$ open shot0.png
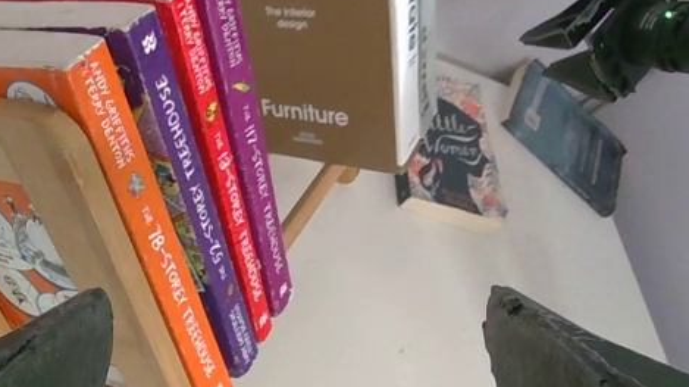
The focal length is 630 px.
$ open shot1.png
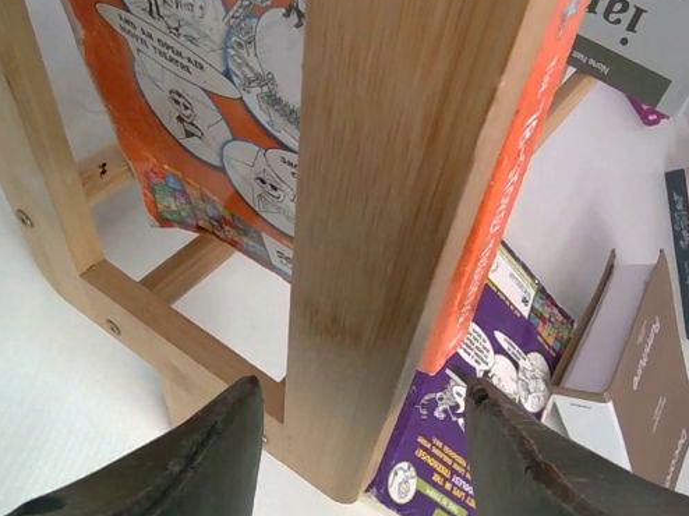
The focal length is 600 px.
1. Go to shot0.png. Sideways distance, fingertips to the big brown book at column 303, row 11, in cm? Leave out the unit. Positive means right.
0.2
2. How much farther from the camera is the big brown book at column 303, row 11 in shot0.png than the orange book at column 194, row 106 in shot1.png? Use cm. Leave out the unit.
25.8
